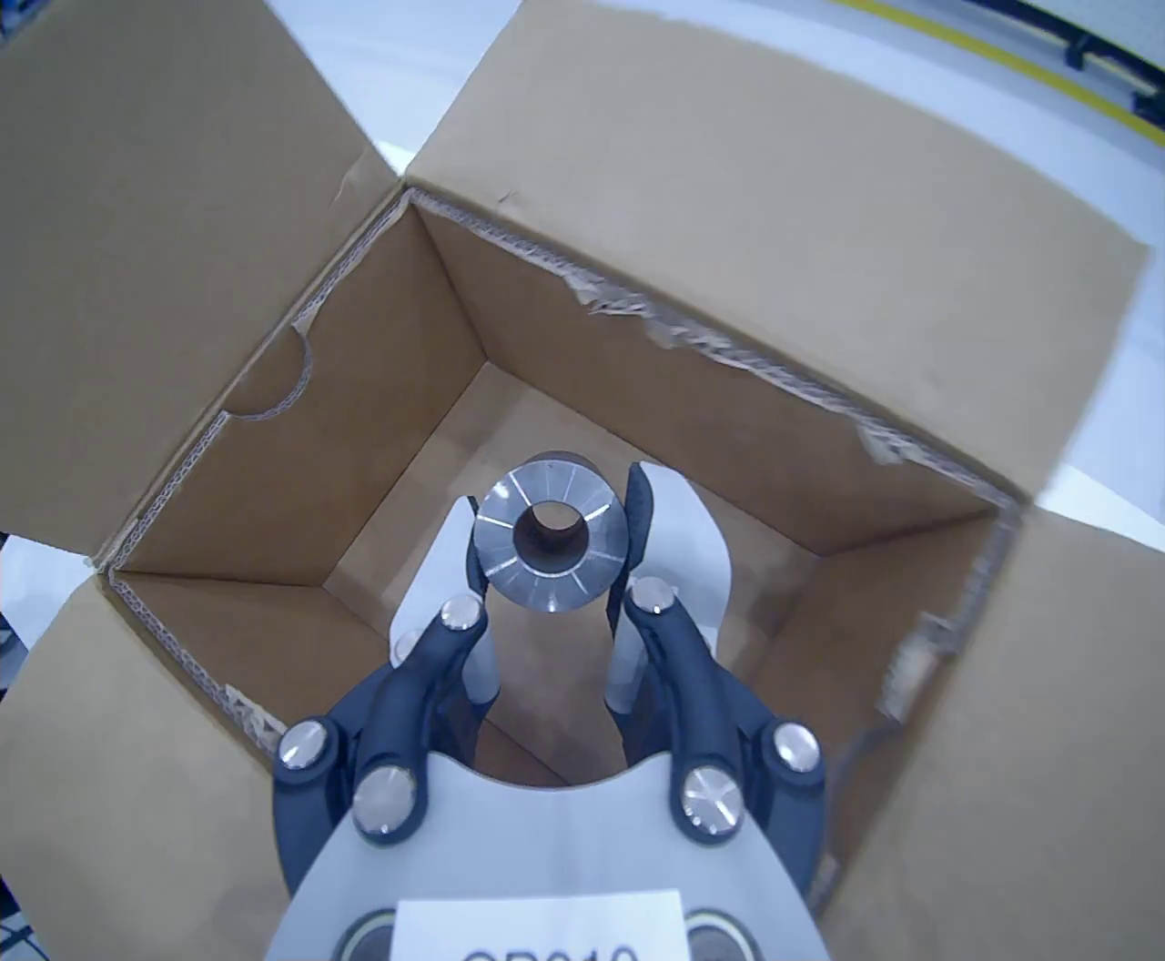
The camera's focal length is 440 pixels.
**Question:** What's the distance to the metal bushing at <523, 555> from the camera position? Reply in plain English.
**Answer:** Depth: 10.6 cm.

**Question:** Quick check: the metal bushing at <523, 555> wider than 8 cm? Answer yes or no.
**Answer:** no

